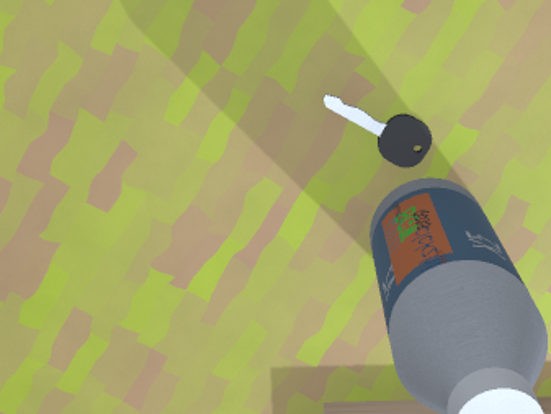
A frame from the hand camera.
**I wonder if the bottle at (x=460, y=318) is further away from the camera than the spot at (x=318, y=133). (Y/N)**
N

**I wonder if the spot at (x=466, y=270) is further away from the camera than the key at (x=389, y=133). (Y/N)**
N

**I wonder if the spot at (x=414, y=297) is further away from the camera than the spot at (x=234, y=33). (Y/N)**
N

